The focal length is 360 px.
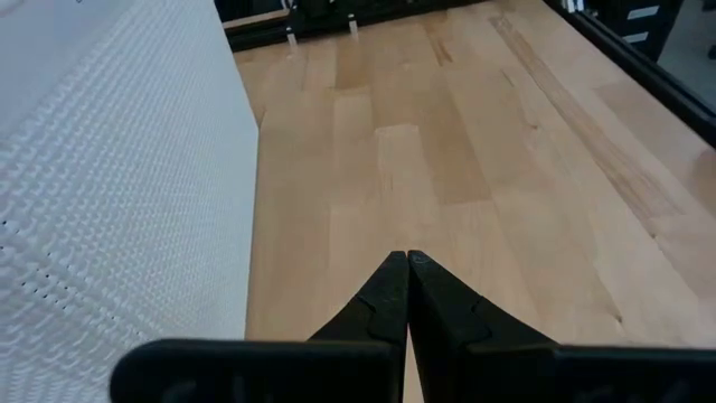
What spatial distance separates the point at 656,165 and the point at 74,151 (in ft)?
1.275

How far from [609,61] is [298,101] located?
0.380 meters

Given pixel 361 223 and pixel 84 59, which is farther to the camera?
pixel 361 223

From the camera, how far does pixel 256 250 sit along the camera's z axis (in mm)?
314

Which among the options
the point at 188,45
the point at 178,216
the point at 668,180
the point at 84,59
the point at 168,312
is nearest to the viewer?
the point at 84,59

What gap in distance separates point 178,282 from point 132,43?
0.372ft

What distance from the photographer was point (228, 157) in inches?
11.43

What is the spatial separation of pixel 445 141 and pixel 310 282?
7.76 inches

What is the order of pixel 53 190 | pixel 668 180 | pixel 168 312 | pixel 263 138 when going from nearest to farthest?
pixel 53 190
pixel 168 312
pixel 668 180
pixel 263 138

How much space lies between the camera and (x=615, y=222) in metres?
0.270

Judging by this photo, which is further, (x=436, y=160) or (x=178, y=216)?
(x=436, y=160)

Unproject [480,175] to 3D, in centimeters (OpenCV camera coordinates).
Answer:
(10.8, -2.7, 32.9)

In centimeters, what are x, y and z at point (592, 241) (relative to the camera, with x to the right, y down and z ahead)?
(16.9, 2.6, 26.3)

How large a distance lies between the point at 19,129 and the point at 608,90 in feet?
1.529

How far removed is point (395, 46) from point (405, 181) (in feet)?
0.977

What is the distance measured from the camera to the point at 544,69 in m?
0.428

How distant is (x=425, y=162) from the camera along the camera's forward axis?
0.352 meters

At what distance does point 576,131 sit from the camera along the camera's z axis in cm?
34.6

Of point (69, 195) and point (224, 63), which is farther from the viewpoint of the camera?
point (224, 63)

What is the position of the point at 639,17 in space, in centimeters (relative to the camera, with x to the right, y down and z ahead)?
(47.5, -32.1, 61.2)

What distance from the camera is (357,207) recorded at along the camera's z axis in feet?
1.076

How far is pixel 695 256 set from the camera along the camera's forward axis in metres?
0.241

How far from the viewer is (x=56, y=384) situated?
0.118m
